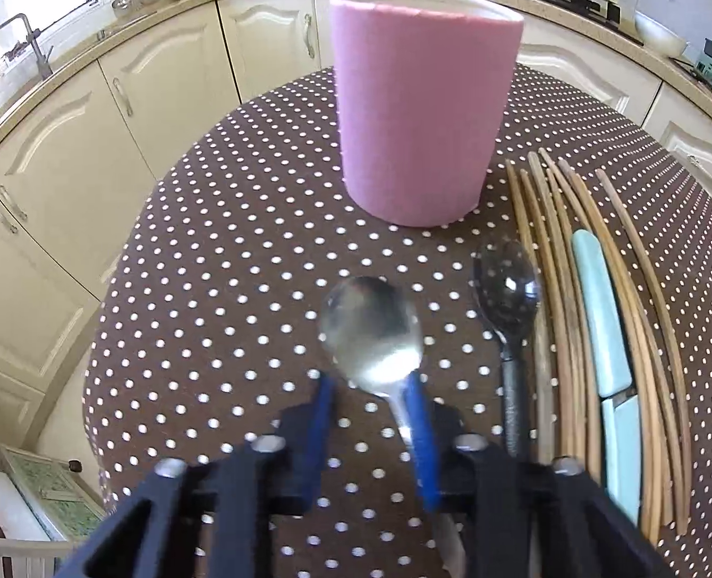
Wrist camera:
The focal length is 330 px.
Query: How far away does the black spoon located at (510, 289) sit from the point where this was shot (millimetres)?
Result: 126 millimetres
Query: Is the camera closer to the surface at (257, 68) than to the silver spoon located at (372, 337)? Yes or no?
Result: no
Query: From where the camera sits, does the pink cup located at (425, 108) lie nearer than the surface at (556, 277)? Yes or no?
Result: yes
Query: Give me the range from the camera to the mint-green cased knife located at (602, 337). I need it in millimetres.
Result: 113 millimetres
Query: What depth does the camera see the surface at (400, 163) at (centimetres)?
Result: 13.7 centimetres
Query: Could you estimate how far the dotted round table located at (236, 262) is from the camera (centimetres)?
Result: 15.2 centimetres
